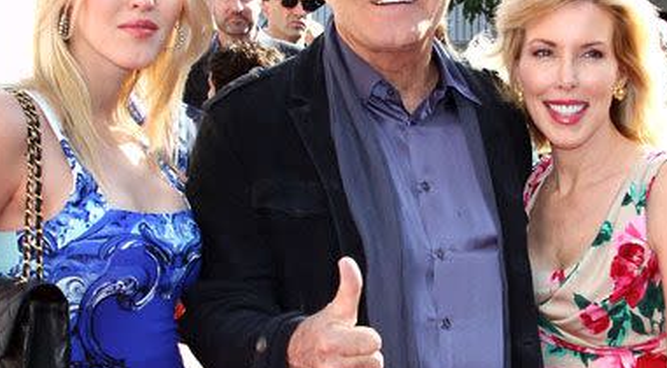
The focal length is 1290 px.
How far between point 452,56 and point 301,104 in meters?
0.44

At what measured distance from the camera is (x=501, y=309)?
2.55 m

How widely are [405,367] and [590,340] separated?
44cm

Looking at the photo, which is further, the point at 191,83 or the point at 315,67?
the point at 191,83

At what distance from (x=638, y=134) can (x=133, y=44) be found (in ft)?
3.62

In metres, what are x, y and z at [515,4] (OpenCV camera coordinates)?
(0.39, -0.39, 2.77)

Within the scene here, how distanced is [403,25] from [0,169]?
33.1 inches

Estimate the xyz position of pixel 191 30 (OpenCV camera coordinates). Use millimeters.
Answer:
(-310, -335, 2804)

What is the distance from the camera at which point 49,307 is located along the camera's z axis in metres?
2.25

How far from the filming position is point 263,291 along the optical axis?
2.42m

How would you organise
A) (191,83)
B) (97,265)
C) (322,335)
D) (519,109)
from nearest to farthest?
(322,335)
(97,265)
(519,109)
(191,83)

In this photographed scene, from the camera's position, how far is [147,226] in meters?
2.46

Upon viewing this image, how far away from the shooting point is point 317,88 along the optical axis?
260cm

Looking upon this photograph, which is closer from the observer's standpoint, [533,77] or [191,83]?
[533,77]

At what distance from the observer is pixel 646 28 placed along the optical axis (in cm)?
276

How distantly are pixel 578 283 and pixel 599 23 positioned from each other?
1.80 feet

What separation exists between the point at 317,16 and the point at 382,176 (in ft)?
59.8

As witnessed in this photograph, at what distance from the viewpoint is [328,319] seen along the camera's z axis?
203cm

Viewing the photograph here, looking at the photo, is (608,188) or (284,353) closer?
(284,353)

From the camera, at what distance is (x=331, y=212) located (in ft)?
8.03

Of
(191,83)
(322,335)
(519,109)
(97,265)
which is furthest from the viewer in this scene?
(191,83)

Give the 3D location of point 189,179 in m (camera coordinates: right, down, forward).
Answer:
(-0.29, -0.01, 2.57)

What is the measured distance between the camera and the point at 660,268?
2.58 metres
